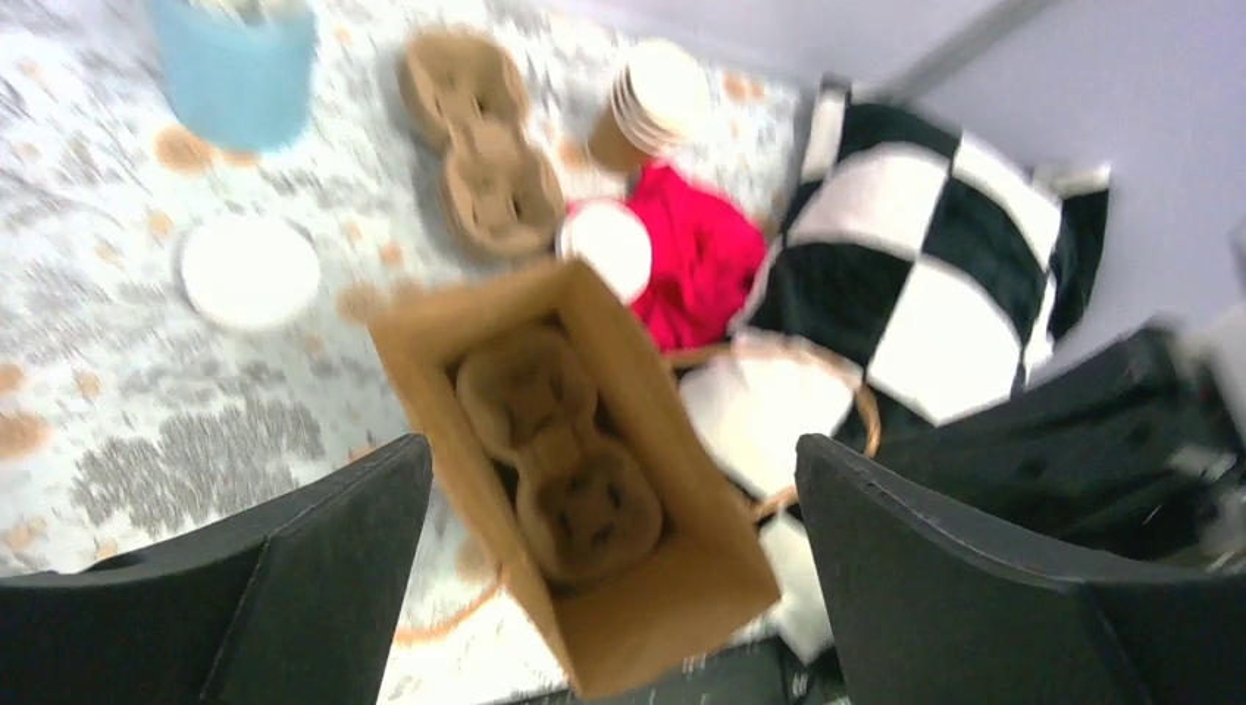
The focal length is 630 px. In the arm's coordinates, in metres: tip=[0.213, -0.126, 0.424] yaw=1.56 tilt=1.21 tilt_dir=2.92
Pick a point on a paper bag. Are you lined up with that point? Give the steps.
Paper bag: pixel (663, 610)
Going straight down, the gripper lands at: (369, 511)
Offset right in the picture ≈ 0.156 m
Offset up in the picture ≈ -0.064 m
Picture right, in the arm's axes = (cos(yaw), sin(yaw)) = (cos(1.56), sin(1.56)) = (0.011, 1.000)
Picture up, in the arm's axes = (-sin(yaw), cos(yaw)) = (-1.000, 0.011)
Move = offset right × picture right + offset up × picture up = 0.156 × (0.011, 1.000) + (-0.064) × (-1.000, 0.011) = (0.066, 0.155) m
Target = tip + move = (0.213, -0.126) + (0.066, 0.155) = (0.279, 0.029) m
Distance to move = √(0.066² + 0.155²) = 0.168 m
Lined up (within 0.02 m)? 0.168 ≥ 0.02, so no
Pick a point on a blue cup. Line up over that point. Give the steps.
Blue cup: pixel (235, 65)
Going straight down, the gripper lands at: (369, 511)
Offset right in the picture ≈ -0.135 m
Offset up in the picture ≈ 0.292 m
Picture right, in the arm's axes = (cos(yaw), sin(yaw)) = (cos(1.56), sin(1.56)) = (0.011, 1.000)
Picture up, in the arm's axes = (-sin(yaw), cos(yaw)) = (-1.000, 0.011)
Move = offset right × picture right + offset up × picture up = -0.135 × (0.011, 1.000) + 0.292 × (-1.000, 0.011) = (-0.293, -0.132) m
Target = tip + move = (0.213, -0.126) + (-0.293, -0.132) = (-0.080, -0.258) m
Distance to move = √((-0.293)² + (-0.132)²) = 0.321 m
Lined up before the move (within 0.02 m)? 0.321 ≥ 0.02, so no
